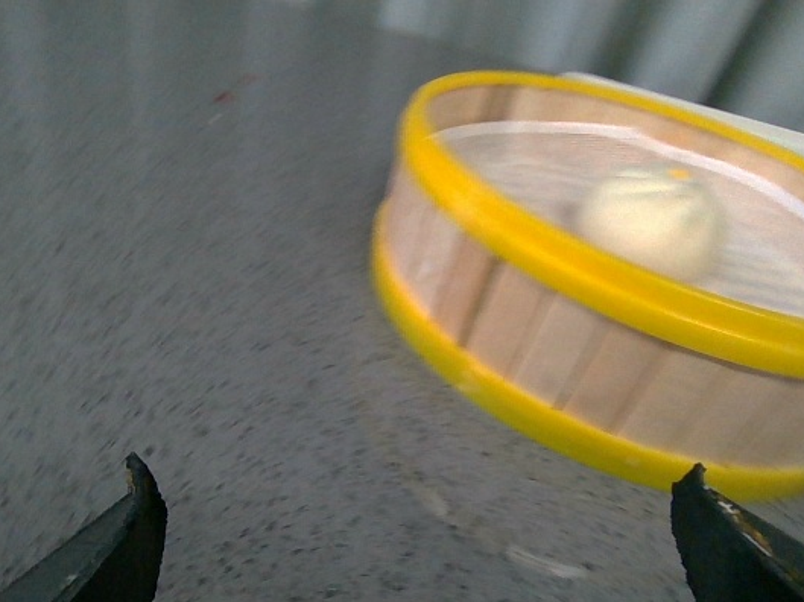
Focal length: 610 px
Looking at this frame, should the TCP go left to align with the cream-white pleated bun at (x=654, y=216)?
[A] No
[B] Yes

[A] No

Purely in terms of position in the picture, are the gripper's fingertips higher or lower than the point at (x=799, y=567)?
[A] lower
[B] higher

[B] higher

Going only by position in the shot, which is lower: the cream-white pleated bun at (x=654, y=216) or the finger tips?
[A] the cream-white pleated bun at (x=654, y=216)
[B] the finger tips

[B] the finger tips

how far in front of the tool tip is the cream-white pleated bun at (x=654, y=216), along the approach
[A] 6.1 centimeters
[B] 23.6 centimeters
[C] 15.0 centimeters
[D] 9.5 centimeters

[C] 15.0 centimeters

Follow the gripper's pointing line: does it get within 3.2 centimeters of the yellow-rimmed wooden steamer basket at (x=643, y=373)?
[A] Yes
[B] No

[B] No

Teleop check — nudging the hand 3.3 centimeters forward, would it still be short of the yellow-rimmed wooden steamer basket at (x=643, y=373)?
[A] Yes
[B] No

[A] Yes

